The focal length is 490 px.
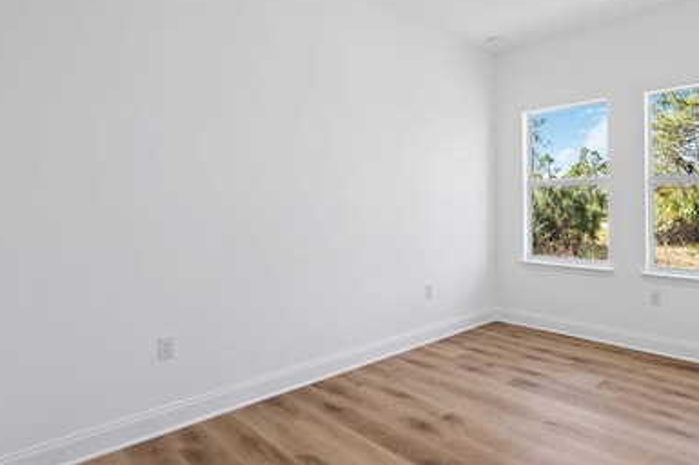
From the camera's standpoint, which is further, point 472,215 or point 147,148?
point 472,215

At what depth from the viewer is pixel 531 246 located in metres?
4.49

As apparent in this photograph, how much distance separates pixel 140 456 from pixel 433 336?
229 centimetres

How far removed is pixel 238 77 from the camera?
2957mm

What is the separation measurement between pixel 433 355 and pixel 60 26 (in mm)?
3020

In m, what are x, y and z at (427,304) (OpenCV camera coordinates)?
(0.67, 0.59, 4.10)

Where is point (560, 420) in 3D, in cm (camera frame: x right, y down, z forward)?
(114, 100, 256)

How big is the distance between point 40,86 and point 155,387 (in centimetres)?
153

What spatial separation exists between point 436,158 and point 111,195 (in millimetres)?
2482

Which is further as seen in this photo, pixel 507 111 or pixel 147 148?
pixel 507 111

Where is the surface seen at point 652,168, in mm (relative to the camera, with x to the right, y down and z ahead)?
(2366, -500, 3502)

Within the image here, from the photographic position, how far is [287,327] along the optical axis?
3264 mm

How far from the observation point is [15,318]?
2375 millimetres

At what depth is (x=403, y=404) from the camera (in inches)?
115

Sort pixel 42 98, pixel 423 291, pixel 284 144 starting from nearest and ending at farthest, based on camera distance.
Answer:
1. pixel 42 98
2. pixel 284 144
3. pixel 423 291

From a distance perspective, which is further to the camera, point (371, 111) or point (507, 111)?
point (507, 111)

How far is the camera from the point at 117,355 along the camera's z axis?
104 inches

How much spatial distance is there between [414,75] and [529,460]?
2.91 m

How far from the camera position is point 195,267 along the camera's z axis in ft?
9.40

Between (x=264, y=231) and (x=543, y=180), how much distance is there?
8.71ft

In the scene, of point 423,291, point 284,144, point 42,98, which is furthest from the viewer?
point 423,291

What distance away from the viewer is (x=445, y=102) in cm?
419

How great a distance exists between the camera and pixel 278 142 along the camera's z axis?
3.15 meters
